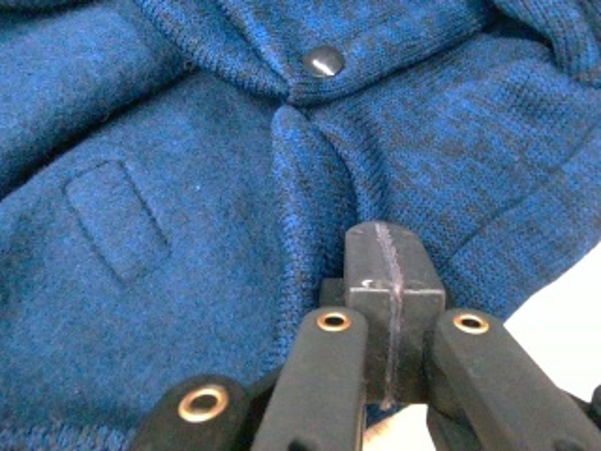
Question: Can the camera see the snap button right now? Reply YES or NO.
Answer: YES

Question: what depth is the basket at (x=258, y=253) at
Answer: Not in this picture

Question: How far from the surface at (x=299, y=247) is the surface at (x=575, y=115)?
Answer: About 91 mm

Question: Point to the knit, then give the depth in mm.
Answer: (x=128, y=113), 152 mm

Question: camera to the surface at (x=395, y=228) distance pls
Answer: About 97 mm

